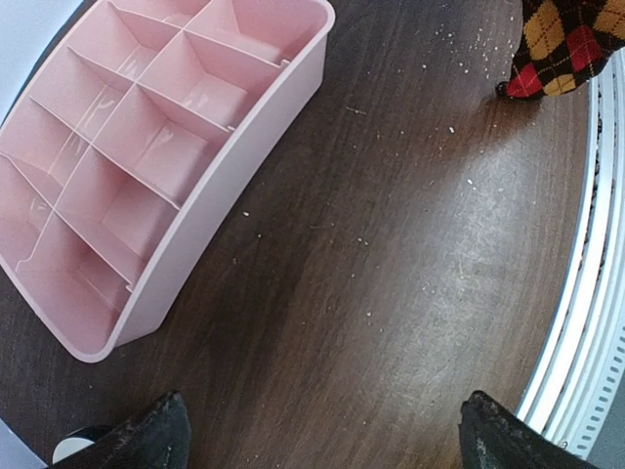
The arm's lateral step to align the jaws with the pink tray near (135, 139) is 0.164 m left.
In the tool frame, the up-or-down offset from the tool line to the pink tray is 0.069 m up.
The along-axis distance from the fingertips to the pink tray works out to 0.196 m.
